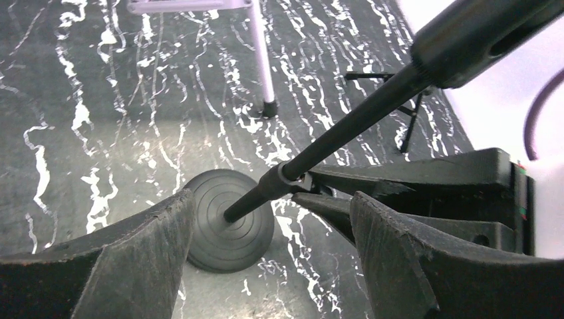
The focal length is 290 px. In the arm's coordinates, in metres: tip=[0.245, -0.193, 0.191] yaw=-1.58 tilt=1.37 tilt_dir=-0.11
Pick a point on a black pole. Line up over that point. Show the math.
Black pole: pixel (406, 83)
Spot straight below the gripper: (196, 248)
Gap right in the picture ≈ 0.019 m
Gap up in the picture ≈ 0.024 m
Picture right, in the arm's axes = (cos(yaw), sin(yaw)) = (cos(-1.58), sin(-1.58)) = (-0.009, -1.000)
Picture up, in the arm's axes = (-sin(yaw), cos(yaw)) = (1.000, -0.009)
Move = gap right × picture right + gap up × picture up = 0.019 × (-0.009, -1.000) + 0.024 × (1.000, -0.009) = (0.024, -0.019) m
Goal = tip + move = (0.245, -0.193) + (0.024, -0.019) = (0.269, -0.212) m
Length of the move = √(0.024² + (-0.019)²) = 0.031 m
Already lined up (within 0.02 m)? 0.031 ≥ 0.02, so no
